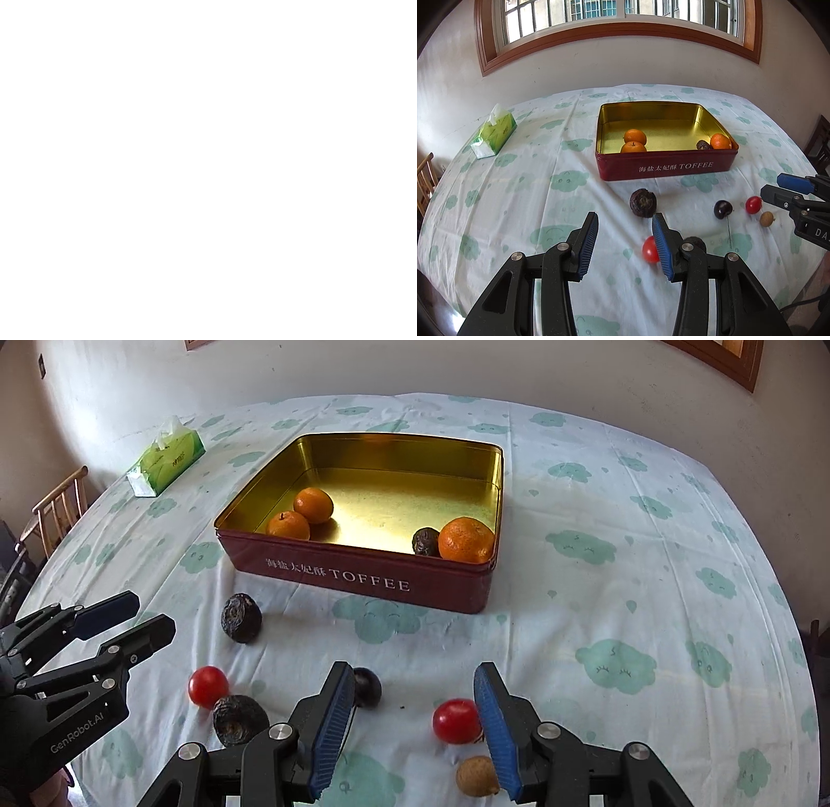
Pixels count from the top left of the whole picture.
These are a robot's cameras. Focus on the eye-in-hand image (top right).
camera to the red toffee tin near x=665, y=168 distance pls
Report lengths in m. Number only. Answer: 0.23
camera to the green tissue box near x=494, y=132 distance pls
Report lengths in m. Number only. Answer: 0.30
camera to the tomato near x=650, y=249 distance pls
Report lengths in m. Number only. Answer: 0.15
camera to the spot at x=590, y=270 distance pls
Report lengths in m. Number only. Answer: 0.15
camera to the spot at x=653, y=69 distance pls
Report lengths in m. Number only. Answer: 0.60
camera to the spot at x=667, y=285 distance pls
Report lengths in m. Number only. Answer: 0.14
